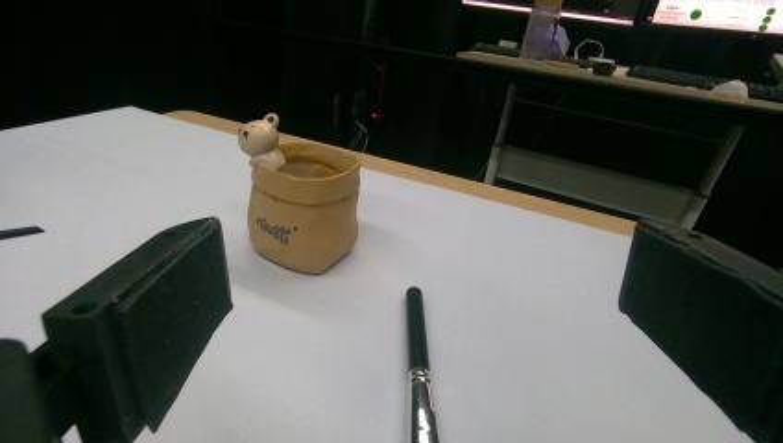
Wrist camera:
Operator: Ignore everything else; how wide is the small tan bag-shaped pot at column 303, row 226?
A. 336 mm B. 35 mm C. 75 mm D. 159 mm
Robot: C
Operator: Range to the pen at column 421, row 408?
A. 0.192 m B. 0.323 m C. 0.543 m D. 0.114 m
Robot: A
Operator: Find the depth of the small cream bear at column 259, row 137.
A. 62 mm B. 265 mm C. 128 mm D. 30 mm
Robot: B
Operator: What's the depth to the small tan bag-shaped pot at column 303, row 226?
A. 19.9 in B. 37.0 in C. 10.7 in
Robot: C
